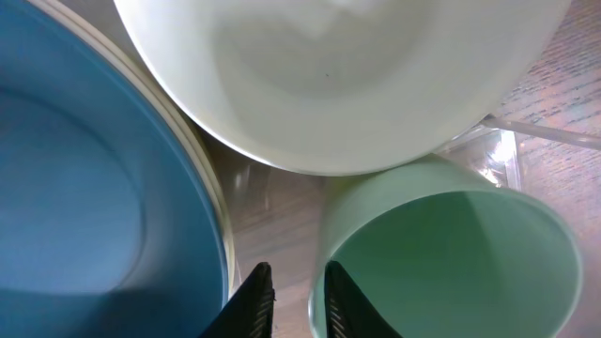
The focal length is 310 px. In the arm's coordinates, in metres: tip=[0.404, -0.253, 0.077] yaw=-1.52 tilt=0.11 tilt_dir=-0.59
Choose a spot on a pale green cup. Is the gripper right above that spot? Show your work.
Pale green cup: pixel (401, 215)
Spot straight below the gripper: (290, 178)
Offset right in the picture ≈ 0.057 m
Offset up in the picture ≈ -0.014 m
Picture right, in the arm's axes = (cos(yaw), sin(yaw)) = (cos(-1.52), sin(-1.52)) = (0.051, -0.999)
Picture up, in the arm's axes = (-sin(yaw), cos(yaw)) = (0.999, 0.051)
Move = offset right * picture right + offset up * picture up = 0.057 * (0.051, -0.999) + (-0.014) * (0.999, 0.051) = (-0.011, -0.058) m
Target = tip + move = (0.404, -0.253) + (-0.011, -0.058) = (0.393, -0.311) m
Distance to move = sqrt((-0.011)^2 + (-0.058)^2) = 0.059 m
Lined up (within 0.02 m)? 0.059 >= 0.02, so no
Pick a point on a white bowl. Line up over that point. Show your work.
White bowl: pixel (332, 84)
Spot straight below the gripper: (290, 178)
Offset right in the picture ≈ 0.017 m
Offset up in the picture ≈ 0.053 m
Picture right, in the arm's axes = (cos(yaw), sin(yaw)) = (cos(-1.52), sin(-1.52)) = (0.051, -0.999)
Picture up, in the arm's axes = (-sin(yaw), cos(yaw)) = (0.999, 0.051)
Move = offset right * picture right + offset up * picture up = 0.017 * (0.051, -0.999) + 0.053 * (0.999, 0.051) = (0.054, -0.014) m
Target = tip + move = (0.404, -0.253) + (0.054, -0.014) = (0.458, -0.267) m
Distance to move = sqrt(0.054^2 + (-0.014)^2) = 0.056 m
Lined up before the move (within 0.02 m)? 0.056 >= 0.02, so no
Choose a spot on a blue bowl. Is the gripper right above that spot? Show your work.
Blue bowl: pixel (114, 267)
Spot straight below the gripper: (290, 178)
Offset right in the picture ≈ -0.091 m
Offset up in the picture ≈ -0.035 m
Picture right, in the arm's axes = (cos(yaw), sin(yaw)) = (cos(-1.52), sin(-1.52)) = (0.051, -0.999)
Picture up, in the arm's axes = (-sin(yaw), cos(yaw)) = (0.999, 0.051)
Move = offset right * picture right + offset up * picture up = -0.091 * (0.051, -0.999) + (-0.035) * (0.999, 0.051) = (-0.040, 0.089) m
Target = tip + move = (0.404, -0.253) + (-0.040, 0.089) = (0.364, -0.164) m
Distance to move = sqrt((-0.040)^2 + 0.089^2) = 0.098 m
Lined up (within 0.02 m)? 0.098 >= 0.02, so no
